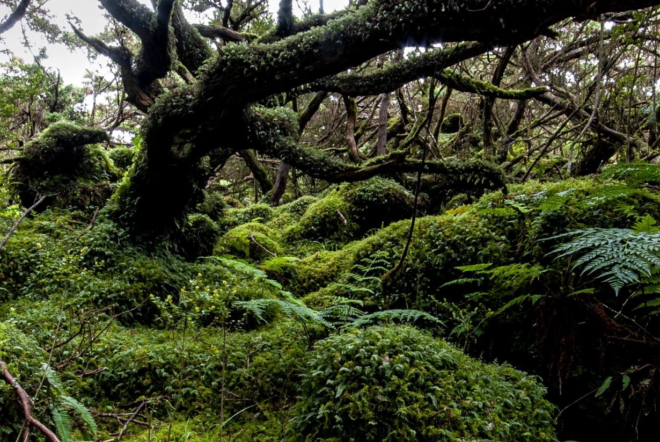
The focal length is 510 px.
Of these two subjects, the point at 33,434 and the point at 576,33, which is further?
the point at 576,33

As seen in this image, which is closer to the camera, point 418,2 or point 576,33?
point 418,2

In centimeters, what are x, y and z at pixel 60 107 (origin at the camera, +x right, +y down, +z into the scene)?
(-593, -237, 1130)

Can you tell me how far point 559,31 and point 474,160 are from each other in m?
5.46

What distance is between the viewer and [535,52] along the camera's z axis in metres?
9.52

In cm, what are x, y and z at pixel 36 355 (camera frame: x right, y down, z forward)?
(-199, 92, 320)

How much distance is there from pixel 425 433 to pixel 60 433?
7.29 ft

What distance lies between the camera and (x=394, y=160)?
6.02 metres

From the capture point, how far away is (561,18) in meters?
5.03

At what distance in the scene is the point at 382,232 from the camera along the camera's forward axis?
19.4 ft

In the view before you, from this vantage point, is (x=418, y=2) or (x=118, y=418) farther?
(x=418, y=2)

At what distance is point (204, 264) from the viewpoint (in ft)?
21.2

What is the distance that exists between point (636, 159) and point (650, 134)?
146 centimetres

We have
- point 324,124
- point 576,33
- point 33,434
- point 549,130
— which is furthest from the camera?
point 324,124

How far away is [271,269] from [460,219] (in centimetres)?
231

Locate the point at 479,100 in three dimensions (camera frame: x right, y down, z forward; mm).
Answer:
(2636, -2036, 10068)

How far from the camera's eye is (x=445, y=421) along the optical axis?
3135 mm

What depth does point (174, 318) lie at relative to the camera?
519 cm

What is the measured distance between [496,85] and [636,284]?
480cm

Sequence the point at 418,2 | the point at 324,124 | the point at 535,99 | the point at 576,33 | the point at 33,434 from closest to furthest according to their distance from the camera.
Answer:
the point at 33,434 < the point at 418,2 < the point at 535,99 < the point at 576,33 < the point at 324,124

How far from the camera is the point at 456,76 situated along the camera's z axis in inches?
250

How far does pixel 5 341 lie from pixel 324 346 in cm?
216

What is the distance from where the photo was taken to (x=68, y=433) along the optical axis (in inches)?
110
